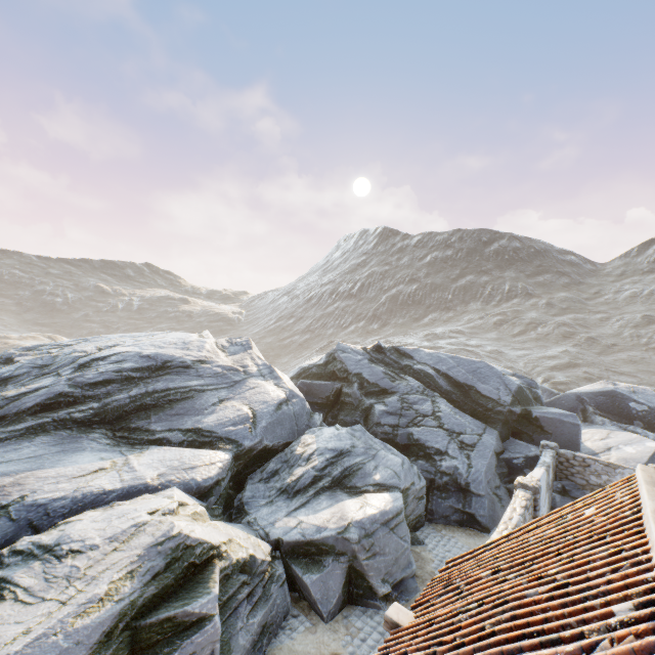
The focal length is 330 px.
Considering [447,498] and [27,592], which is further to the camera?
[447,498]

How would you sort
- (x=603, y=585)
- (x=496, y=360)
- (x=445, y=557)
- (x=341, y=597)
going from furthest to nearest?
(x=496, y=360) → (x=445, y=557) → (x=341, y=597) → (x=603, y=585)

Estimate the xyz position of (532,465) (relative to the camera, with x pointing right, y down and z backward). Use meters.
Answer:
(10.47, 7.02, -16.70)

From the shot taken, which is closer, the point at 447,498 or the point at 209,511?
the point at 209,511

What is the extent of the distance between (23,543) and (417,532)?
12.6 meters

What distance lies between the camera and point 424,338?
5994cm

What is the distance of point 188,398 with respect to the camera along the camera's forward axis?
14930 millimetres

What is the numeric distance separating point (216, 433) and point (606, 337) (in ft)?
216

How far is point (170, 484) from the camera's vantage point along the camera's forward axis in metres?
9.80

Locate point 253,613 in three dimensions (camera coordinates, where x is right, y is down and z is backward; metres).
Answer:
(-1.82, 7.01, -8.03)

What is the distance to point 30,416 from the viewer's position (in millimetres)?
12578

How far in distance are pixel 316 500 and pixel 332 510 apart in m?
0.84

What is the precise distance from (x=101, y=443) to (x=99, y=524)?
5408 millimetres

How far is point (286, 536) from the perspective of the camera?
32.9 feet

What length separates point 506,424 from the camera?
1814 centimetres

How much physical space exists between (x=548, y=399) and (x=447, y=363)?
9225 millimetres

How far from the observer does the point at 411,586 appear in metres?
10.2

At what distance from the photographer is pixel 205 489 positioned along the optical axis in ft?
33.6

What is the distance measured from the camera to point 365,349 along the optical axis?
22.7m

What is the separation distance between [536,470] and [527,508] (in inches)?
143

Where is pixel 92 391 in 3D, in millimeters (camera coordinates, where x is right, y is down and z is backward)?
(-9968, 2715, -13898)

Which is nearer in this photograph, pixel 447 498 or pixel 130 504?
pixel 130 504

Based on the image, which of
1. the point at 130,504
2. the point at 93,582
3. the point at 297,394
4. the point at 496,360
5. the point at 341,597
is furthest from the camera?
the point at 496,360
